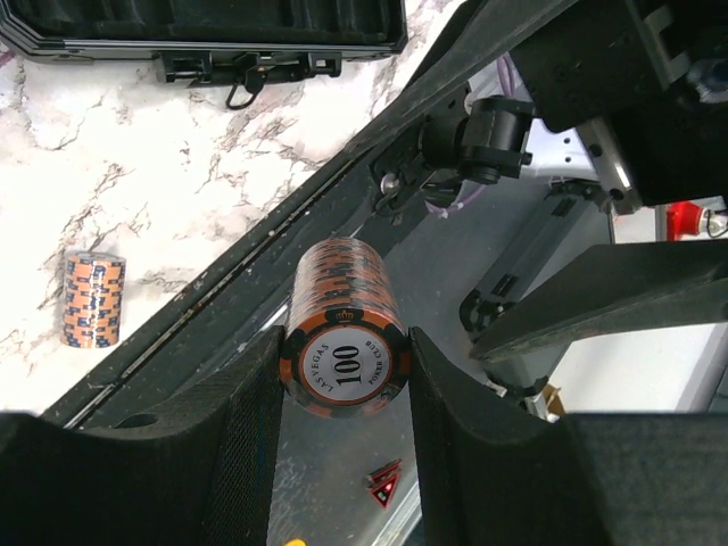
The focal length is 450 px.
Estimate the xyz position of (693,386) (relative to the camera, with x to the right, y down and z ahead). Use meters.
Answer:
(1.346, 0.445, 1.822)

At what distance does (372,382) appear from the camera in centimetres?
9.5

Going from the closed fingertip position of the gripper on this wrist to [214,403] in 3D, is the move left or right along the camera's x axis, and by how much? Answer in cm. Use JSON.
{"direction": "left", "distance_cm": 2.0}

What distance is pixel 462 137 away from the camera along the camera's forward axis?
0.52 m

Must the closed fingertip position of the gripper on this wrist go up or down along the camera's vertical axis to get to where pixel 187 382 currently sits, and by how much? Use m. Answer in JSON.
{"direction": "down", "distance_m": 0.083}

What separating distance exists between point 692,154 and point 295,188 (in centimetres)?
36.6

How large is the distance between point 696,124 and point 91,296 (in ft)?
1.20

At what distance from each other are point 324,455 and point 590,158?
0.16m

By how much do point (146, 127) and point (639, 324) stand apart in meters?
0.37

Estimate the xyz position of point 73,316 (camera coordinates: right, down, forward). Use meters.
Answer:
(-0.217, 0.028, 0.325)

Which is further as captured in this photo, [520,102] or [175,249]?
[520,102]

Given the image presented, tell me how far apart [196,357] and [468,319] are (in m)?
0.42

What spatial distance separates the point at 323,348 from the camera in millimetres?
121

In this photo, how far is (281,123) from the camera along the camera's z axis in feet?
1.43

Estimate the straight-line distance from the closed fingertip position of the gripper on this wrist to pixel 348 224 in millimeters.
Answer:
382

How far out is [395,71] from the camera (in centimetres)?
51.4

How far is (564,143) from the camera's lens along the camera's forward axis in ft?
1.44

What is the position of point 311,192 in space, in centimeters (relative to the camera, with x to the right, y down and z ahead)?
(-6.1, -9.2, 48.0)

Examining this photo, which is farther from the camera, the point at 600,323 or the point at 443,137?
the point at 443,137

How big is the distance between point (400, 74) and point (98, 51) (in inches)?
13.24

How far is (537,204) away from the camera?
2.594ft

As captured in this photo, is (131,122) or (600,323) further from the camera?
(131,122)

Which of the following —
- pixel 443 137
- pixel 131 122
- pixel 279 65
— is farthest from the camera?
pixel 443 137

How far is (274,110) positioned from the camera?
0.43m

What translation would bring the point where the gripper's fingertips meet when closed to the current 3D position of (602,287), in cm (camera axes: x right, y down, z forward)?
(8.8, -1.6, 0.5)

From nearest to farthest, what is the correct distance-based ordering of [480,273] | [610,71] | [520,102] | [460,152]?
[610,71] < [520,102] < [460,152] < [480,273]

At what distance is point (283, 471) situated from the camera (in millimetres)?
49
